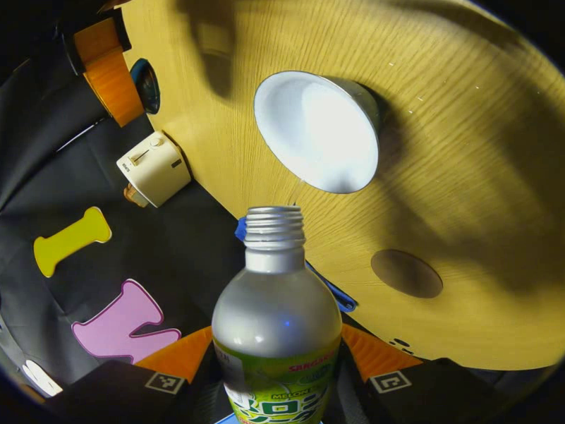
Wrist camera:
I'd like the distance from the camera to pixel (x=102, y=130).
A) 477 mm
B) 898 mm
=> A) 477 mm
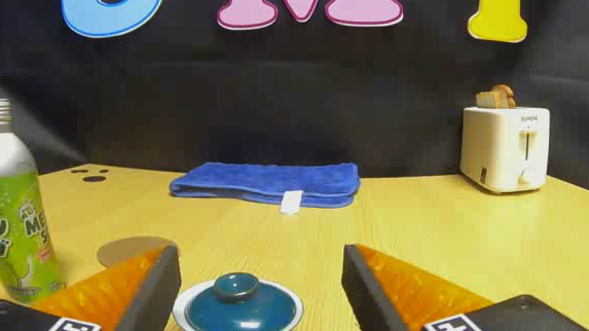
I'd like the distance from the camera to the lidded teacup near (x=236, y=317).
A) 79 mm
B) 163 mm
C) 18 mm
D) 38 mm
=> B) 163 mm
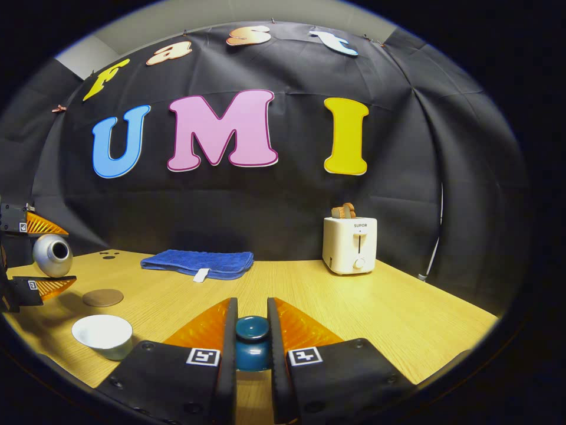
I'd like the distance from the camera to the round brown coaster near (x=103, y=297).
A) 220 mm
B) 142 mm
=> A) 220 mm
